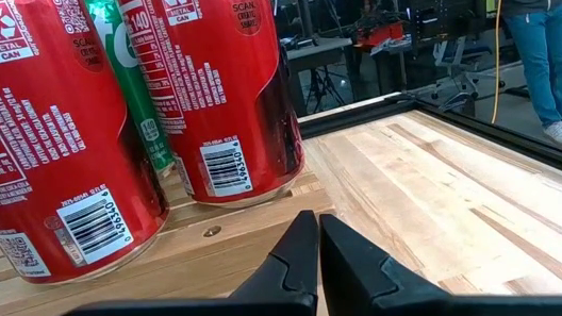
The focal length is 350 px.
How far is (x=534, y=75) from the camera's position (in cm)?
215.8

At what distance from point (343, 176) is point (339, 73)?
3.250 meters

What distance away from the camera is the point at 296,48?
118.8cm

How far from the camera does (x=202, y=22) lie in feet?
0.452

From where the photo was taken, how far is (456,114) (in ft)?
2.157

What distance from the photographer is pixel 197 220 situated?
165 mm

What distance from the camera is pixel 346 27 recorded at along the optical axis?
3.637 m

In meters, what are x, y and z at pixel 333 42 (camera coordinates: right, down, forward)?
(0.181, -0.395, 1.177)

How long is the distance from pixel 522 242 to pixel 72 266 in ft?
1.225

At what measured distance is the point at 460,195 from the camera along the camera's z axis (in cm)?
42.3

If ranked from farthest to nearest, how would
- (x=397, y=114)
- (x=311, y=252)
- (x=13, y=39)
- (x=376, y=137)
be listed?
(x=397, y=114) → (x=376, y=137) → (x=13, y=39) → (x=311, y=252)

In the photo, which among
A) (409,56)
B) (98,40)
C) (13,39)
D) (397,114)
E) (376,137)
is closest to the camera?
(13,39)

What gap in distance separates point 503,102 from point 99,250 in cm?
354.9

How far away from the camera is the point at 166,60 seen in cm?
14.4

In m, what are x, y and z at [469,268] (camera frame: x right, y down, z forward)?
(0.176, 0.103, 0.311)

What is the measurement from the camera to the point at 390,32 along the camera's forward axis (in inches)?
104.32

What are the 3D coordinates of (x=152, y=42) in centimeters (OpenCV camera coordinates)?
(-5.3, -4.8, 14.4)

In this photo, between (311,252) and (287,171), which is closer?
(311,252)

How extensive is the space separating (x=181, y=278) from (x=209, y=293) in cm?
1.4

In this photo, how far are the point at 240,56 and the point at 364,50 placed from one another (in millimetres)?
2843

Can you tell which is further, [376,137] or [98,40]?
[376,137]

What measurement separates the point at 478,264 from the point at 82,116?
0.337 m
